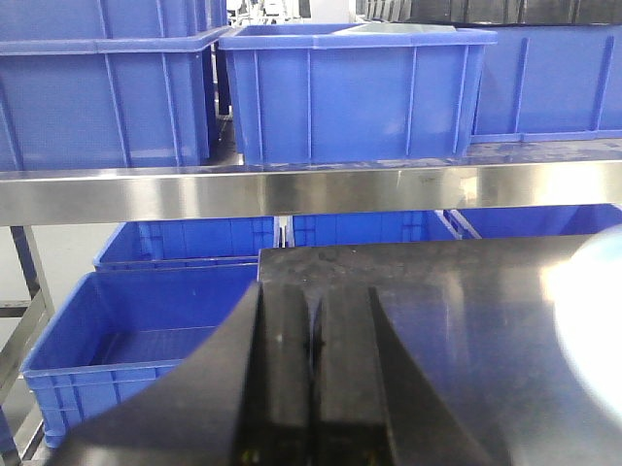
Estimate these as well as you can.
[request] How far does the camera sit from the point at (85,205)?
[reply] around 60.1 centimeters
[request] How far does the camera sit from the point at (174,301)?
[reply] around 118.8 centimeters
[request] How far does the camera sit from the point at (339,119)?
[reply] around 64.1 centimeters
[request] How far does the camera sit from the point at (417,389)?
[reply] around 7.8 centimeters
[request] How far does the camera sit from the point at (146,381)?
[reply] around 82.7 centimeters
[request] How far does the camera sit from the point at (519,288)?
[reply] around 53.1 centimeters
